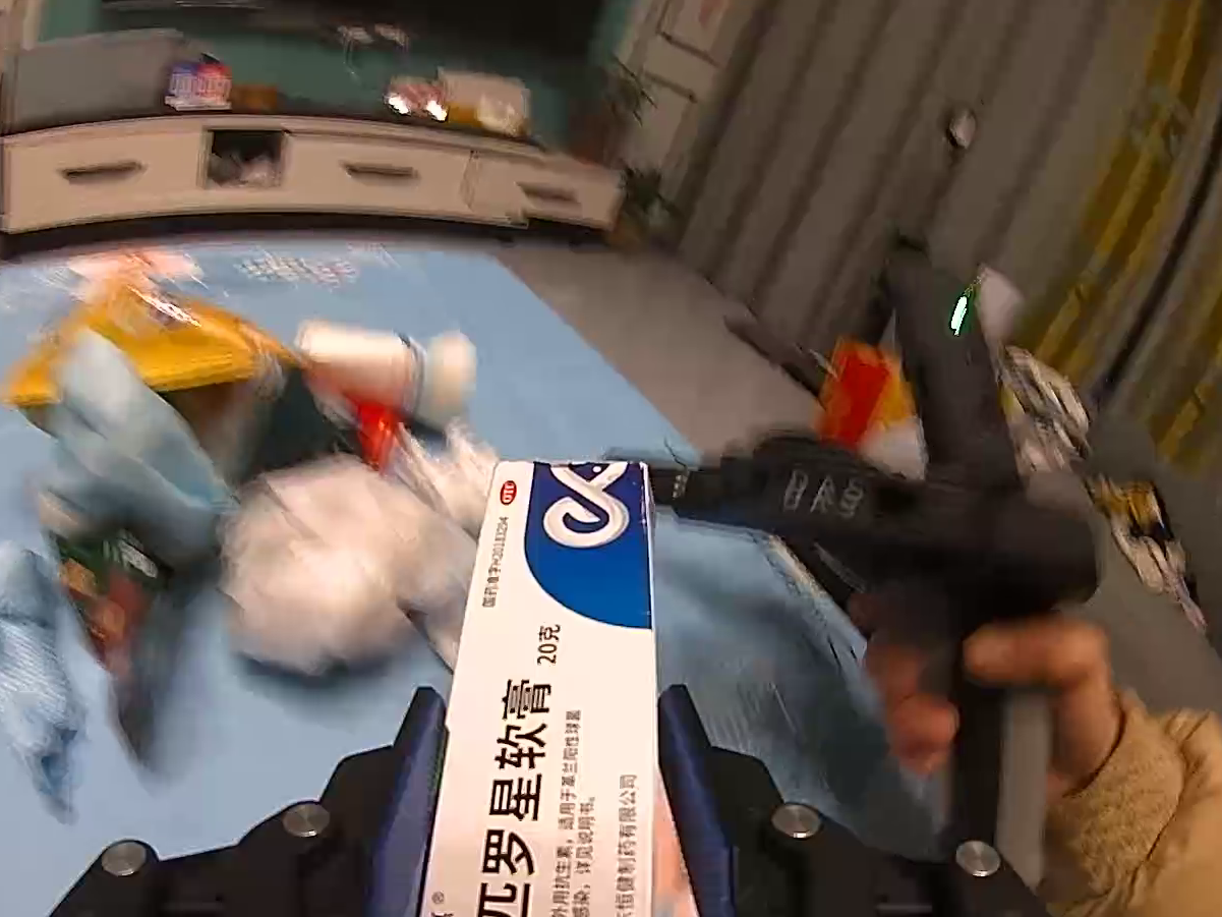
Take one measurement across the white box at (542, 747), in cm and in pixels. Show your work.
Physical size ≈ 3.7 cm
Edges: (447, 746), (657, 749)
Size in the image = √((657 − 447)² + (749 − 746)²) = 210 px
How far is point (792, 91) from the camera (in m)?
1.862
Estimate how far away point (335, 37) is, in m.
1.355
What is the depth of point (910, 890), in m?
0.065
